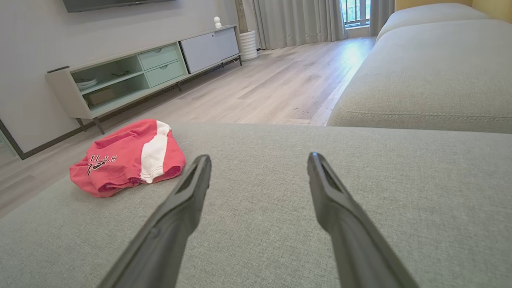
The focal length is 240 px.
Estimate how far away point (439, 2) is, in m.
2.016
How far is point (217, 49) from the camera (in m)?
2.712
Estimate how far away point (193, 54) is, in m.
2.420
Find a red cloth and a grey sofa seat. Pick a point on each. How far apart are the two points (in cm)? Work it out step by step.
Red cloth: pixel (136, 156), depth ~ 37.4 cm
Grey sofa seat: pixel (459, 191), depth ~ 21.5 cm
Offset across the image ~ 37.7 cm
Depth offset = 37.4 - 21.5 = 15.9 cm
Total distance = sqrt(offset across the image**2 + depth offset**2) = sqrt(37.7**2 + 15.9**2) = 40.9 cm
